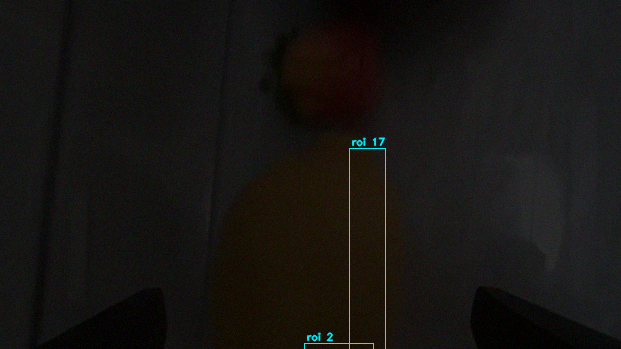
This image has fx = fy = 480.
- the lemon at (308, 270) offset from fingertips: left: 2 mm / up: 9 mm / forward: 3 mm
